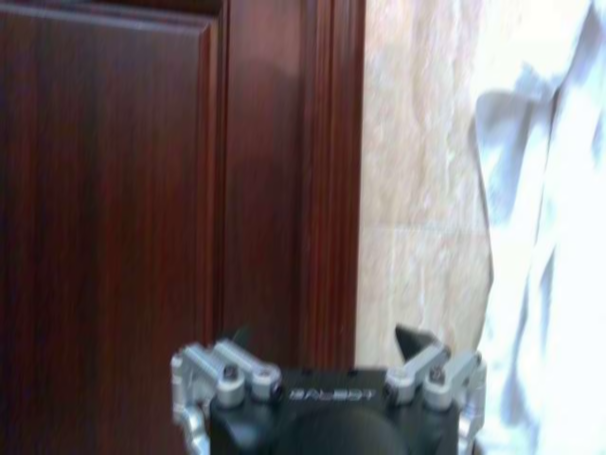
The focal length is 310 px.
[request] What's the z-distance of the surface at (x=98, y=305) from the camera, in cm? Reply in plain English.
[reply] It's 49 cm away.
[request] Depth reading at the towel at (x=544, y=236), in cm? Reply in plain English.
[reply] The camera is 46 cm from the towel at (x=544, y=236).
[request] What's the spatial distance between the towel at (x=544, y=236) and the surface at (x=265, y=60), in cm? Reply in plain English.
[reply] It's about 48 cm.
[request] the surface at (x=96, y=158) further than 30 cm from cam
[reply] Yes
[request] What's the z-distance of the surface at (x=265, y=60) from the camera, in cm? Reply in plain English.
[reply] I'd say 50 cm.
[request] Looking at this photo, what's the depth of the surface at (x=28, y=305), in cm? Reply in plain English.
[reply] It's roughly 47 cm from the lens.
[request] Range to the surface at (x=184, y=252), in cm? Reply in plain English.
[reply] Roughly 50 cm.
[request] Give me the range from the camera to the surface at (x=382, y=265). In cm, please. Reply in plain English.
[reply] Approximately 43 cm.
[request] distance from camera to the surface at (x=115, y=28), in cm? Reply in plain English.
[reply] About 47 cm.
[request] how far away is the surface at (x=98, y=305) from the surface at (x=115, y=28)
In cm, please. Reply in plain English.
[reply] ~33 cm
